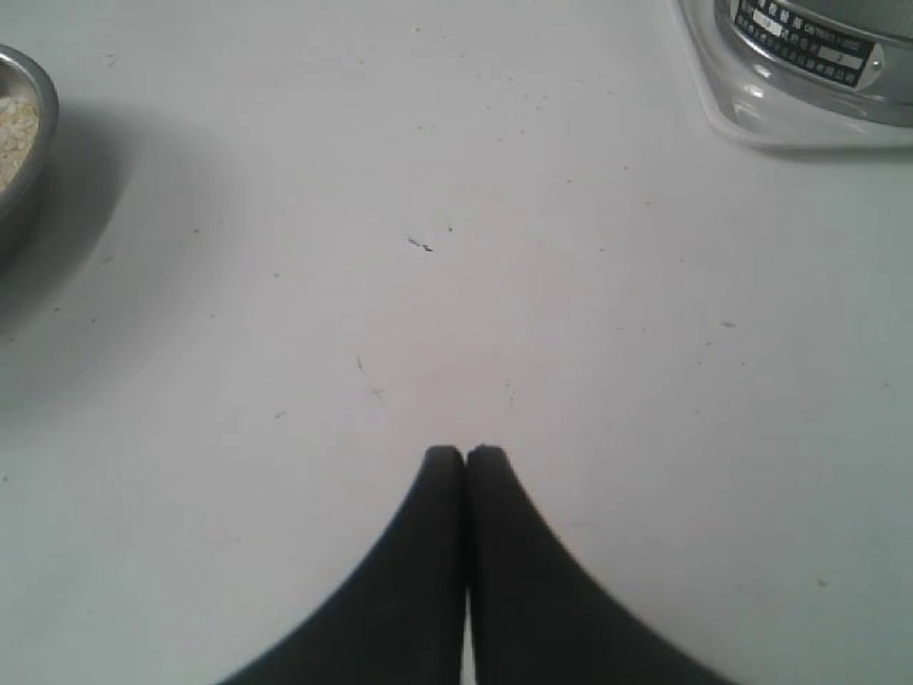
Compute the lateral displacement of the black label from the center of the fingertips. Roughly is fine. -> It's 18 cm right.
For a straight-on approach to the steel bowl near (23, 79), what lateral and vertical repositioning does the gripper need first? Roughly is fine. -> Move 22 cm left and 6 cm up.
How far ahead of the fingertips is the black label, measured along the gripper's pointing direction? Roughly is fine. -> Roughly 27 cm ahead of the tips.
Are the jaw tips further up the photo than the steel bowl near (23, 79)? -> No.
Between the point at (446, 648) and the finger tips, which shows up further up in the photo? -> In the photo, the finger tips appear further up.
